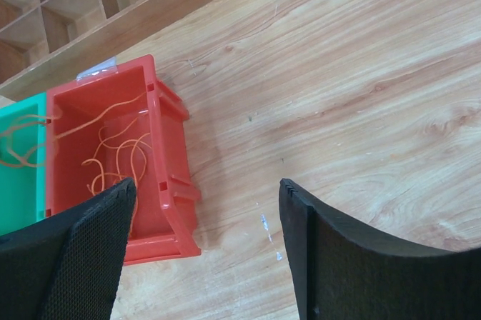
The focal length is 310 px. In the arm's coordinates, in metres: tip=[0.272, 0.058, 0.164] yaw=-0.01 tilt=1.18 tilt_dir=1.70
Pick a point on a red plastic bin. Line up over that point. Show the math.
Red plastic bin: pixel (159, 244)
Going straight down, the gripper lands at: (266, 211)
Error right in the picture ≈ -0.089 m
Error up in the picture ≈ -0.030 m
Picture right, in the arm's axes = (cos(yaw), sin(yaw)) = (cos(-0.01), sin(-0.01)) = (1.000, -0.010)
Picture up, in the arm's axes = (-sin(yaw), cos(yaw)) = (0.010, 1.000)
Move = error right × picture right + error up × picture up = -0.089 × (1.000, -0.010) + (-0.030) × (0.010, 1.000) = (-0.089, -0.029) m
New position = tip + move = (0.272, 0.058) + (-0.089, -0.029) = (0.183, 0.029) m
Distance to move = √((-0.089)² + (-0.029)²) = 0.094 m
Lined up already (within 0.02 m)? 0.094 ≥ 0.02, so no
